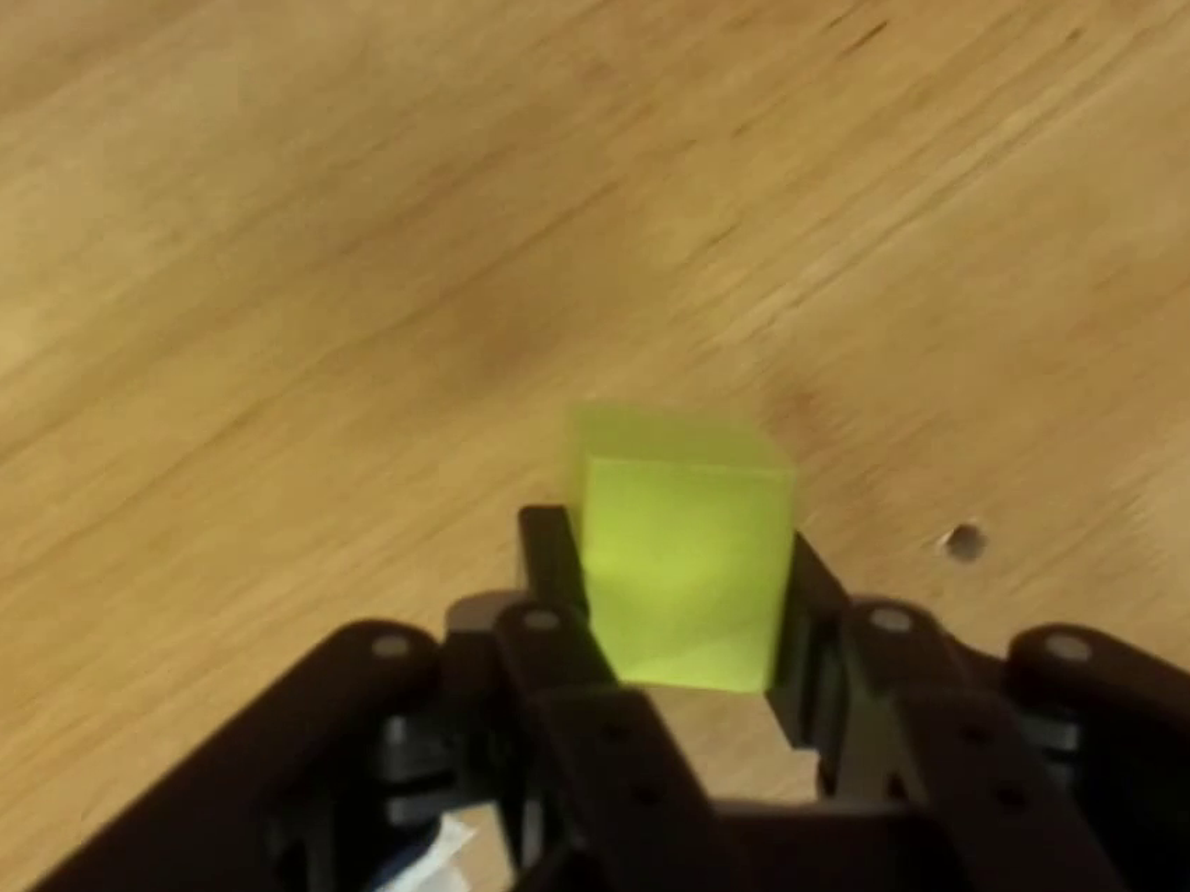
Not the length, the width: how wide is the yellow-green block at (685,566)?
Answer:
1.2 inches
